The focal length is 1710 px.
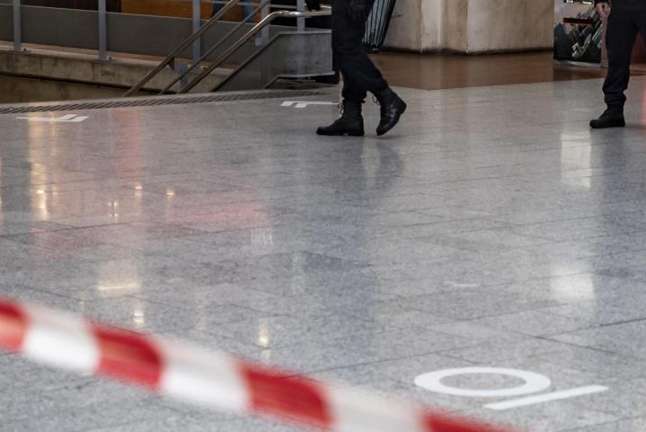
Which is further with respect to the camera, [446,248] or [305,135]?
[305,135]

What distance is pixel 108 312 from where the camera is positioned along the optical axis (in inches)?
244

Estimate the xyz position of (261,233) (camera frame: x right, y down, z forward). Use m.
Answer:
(-0.28, 0.08, 7.75)

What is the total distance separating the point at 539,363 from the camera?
17.8 ft

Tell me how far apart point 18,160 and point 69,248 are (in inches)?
112

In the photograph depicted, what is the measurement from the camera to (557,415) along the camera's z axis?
15.8 feet

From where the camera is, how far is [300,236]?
302 inches

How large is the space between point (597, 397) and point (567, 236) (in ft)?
8.96

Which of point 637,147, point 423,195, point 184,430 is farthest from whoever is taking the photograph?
point 637,147

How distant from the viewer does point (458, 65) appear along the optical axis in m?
17.1

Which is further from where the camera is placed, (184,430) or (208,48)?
(208,48)

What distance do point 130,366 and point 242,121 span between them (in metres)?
6.70

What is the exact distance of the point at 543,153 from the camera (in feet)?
34.5

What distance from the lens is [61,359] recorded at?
5.58m

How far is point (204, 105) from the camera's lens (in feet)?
43.5

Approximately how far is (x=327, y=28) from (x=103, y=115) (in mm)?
3061

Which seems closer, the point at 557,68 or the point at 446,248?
the point at 446,248

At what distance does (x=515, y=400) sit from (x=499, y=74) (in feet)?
36.9

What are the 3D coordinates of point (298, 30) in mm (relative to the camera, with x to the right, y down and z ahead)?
(-206, -1573, 14530)

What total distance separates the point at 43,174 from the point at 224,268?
287 cm

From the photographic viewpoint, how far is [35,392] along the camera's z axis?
5.07m

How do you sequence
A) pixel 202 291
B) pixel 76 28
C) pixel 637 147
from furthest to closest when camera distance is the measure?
1. pixel 76 28
2. pixel 637 147
3. pixel 202 291

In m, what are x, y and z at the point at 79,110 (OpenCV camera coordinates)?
(-1.82, -0.79, 12.85)
